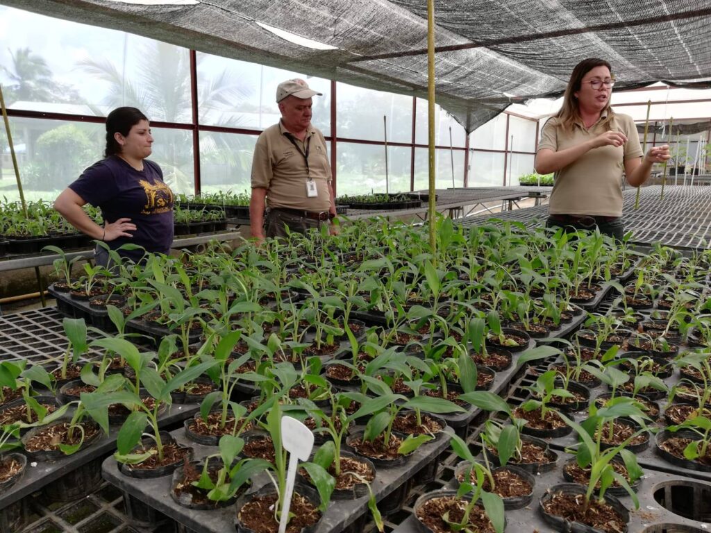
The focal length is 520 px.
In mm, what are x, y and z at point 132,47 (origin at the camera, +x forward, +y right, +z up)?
(5312, -2285, 2249)

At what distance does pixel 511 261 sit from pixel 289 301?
1000 millimetres

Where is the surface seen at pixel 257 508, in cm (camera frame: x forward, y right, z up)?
(70, -13, -33)

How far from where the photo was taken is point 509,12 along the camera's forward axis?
2680 mm

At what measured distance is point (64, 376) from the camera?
1.11m

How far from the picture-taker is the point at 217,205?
14.6 ft

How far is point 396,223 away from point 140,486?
2.27m

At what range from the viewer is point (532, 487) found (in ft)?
2.46

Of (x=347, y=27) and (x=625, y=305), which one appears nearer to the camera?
(x=625, y=305)

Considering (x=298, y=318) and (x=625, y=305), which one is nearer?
(x=298, y=318)

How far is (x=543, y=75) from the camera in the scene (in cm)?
459

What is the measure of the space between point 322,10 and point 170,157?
12.0 feet

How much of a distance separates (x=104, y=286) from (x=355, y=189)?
733 centimetres

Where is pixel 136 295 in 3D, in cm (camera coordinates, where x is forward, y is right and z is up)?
(159, -67, -9)

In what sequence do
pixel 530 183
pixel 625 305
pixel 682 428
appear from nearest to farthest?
pixel 682 428, pixel 625 305, pixel 530 183

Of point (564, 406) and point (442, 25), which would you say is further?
point (442, 25)

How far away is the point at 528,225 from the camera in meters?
3.03

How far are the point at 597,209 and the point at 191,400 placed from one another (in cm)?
196

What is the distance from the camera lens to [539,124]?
1667 cm

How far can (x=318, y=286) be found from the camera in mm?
1786

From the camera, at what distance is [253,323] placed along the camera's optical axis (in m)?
1.15

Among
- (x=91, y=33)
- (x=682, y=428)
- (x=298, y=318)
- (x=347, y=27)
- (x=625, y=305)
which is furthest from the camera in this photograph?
(x=91, y=33)

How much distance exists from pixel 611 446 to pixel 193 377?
2.30 feet
